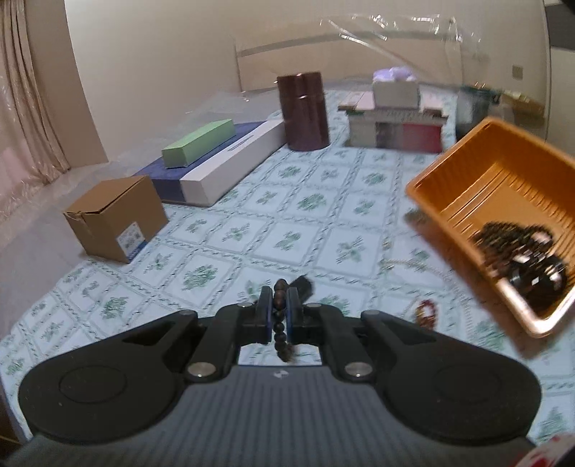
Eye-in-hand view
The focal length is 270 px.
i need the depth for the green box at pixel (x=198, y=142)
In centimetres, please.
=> The green box at pixel (x=198, y=142) sits about 55.0 centimeters away.
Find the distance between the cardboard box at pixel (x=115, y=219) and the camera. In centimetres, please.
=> Depth: 35.8 centimeters.
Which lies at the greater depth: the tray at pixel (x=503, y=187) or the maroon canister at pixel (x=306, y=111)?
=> The maroon canister sits farther back.
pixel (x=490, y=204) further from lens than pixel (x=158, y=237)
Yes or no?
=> no
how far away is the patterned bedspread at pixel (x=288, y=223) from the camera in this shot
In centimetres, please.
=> Depth: 40.0 centimeters.
